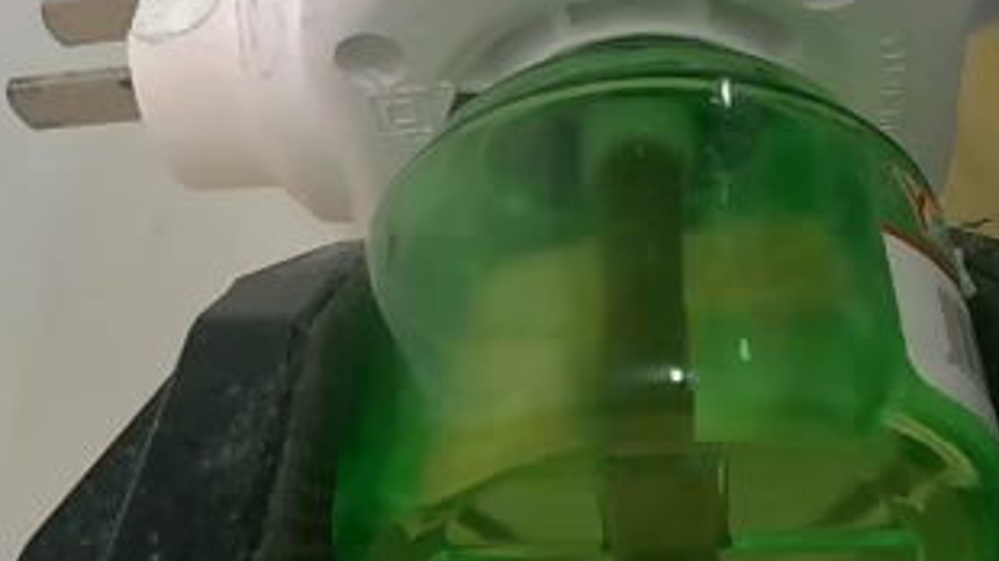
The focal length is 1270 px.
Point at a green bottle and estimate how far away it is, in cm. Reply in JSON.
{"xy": [678, 456], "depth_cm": 6.9}
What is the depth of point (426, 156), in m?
0.085
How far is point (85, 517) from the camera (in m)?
0.066
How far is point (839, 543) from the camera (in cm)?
7.5
